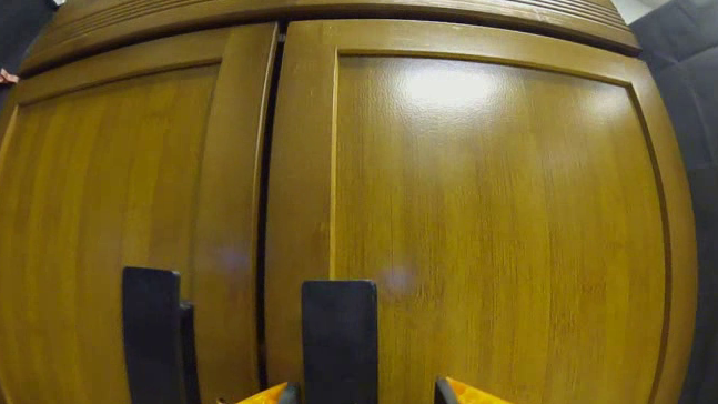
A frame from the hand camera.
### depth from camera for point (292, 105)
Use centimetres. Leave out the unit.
19.1

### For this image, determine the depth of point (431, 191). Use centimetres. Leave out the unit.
17.9

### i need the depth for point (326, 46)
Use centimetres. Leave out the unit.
20.4

